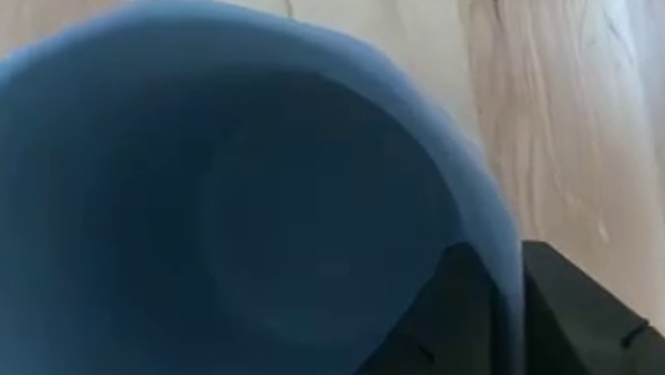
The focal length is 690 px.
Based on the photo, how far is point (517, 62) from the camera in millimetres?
173

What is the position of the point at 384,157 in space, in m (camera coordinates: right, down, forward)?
(0.011, -0.006, 0.145)

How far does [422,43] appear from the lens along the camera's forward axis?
0.578 feet

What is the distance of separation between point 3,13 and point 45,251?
0.100 metres

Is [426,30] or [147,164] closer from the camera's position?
[147,164]

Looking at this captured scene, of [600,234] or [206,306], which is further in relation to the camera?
[600,234]

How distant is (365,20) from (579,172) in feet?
0.225

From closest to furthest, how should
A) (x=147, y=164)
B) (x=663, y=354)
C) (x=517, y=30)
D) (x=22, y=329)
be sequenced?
(x=663, y=354)
(x=22, y=329)
(x=147, y=164)
(x=517, y=30)

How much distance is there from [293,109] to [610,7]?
3.43 inches

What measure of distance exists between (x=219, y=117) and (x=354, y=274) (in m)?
0.044

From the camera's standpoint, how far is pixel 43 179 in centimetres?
11.7

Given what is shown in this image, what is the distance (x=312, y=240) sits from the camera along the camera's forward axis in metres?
0.151

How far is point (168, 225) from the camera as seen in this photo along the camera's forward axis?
14.7cm

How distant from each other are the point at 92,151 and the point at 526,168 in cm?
10.5

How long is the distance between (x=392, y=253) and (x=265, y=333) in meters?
0.032

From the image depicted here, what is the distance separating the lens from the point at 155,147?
0.136m

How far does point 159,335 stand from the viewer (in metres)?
0.139

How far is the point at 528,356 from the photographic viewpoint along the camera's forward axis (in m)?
0.079

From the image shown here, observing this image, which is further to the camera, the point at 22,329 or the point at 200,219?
the point at 200,219

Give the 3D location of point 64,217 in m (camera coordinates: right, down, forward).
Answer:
(-0.045, 0.005, 0.124)

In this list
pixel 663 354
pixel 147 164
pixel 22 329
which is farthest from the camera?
pixel 147 164

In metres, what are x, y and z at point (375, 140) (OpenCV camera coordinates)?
(0.010, -0.010, 0.145)

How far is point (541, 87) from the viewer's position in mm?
172
